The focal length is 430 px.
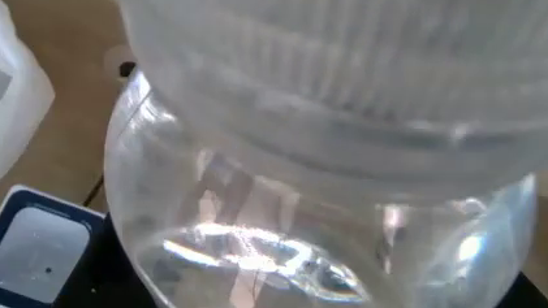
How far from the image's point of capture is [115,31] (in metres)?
0.492

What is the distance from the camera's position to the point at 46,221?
1.135 ft

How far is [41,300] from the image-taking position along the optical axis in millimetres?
318

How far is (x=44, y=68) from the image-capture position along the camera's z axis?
0.445m
